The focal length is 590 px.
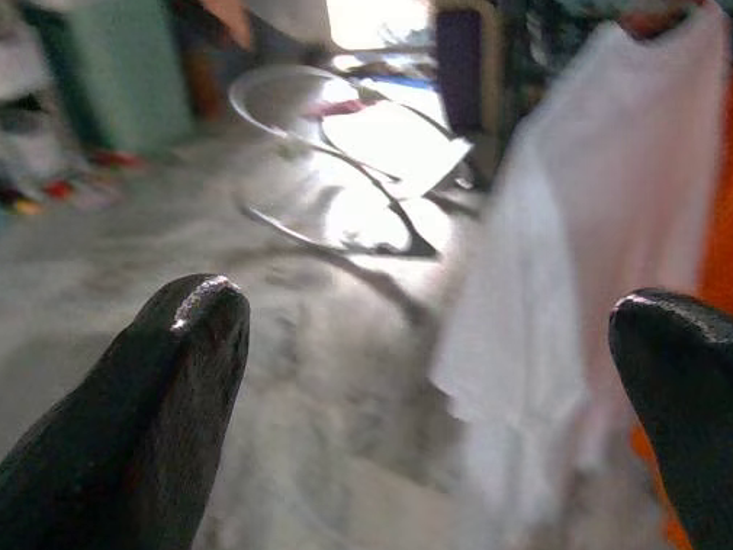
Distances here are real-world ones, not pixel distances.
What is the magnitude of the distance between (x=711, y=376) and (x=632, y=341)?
0.072 ft

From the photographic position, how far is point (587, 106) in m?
0.47

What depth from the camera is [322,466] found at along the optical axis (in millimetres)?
1035

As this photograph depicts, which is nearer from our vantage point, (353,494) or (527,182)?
(527,182)

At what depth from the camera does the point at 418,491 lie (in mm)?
979

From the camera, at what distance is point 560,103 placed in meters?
0.46

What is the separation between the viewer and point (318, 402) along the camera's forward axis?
1156 millimetres

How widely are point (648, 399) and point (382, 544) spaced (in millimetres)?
917

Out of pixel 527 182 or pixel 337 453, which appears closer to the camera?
pixel 527 182

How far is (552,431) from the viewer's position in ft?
1.90

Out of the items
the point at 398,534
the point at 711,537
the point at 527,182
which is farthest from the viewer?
the point at 398,534

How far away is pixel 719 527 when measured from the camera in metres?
0.07

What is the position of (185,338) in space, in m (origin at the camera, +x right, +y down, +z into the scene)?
(-0.023, 0.008, 0.077)

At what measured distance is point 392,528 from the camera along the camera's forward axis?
0.93 meters

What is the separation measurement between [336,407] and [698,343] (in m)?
1.10

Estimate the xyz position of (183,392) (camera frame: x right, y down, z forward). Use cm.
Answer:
(-2.3, 1.5, 7.5)

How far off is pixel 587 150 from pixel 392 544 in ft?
2.28

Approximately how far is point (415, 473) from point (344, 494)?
0.12 metres

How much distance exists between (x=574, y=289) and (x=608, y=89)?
0.17 meters

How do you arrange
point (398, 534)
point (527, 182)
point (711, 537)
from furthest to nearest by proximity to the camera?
point (398, 534) > point (527, 182) > point (711, 537)

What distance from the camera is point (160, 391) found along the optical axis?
0.07 meters

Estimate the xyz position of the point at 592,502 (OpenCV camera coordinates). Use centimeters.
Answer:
(36.9, 37.1, 93.9)
